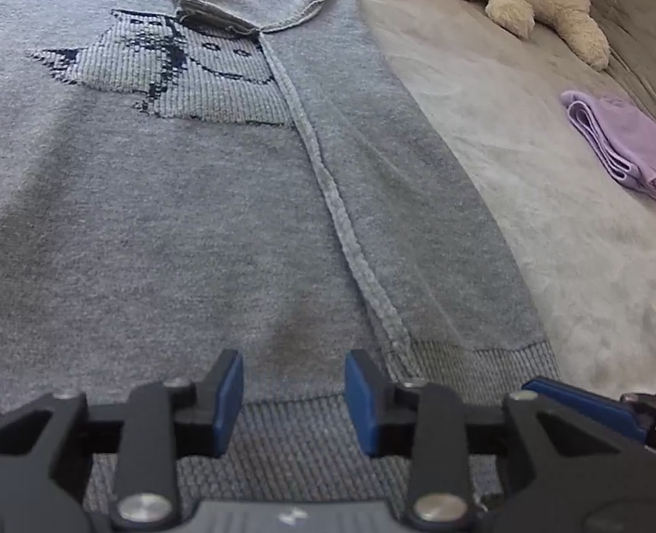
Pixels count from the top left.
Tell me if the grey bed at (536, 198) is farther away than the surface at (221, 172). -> yes
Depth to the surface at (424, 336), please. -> It's roughly 21.4cm from the lens.
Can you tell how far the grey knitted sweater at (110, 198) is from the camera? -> Its depth is about 21.0cm.
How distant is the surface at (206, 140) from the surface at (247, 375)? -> Around 13.3cm.
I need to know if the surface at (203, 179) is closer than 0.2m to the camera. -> no
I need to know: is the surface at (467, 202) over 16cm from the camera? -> yes
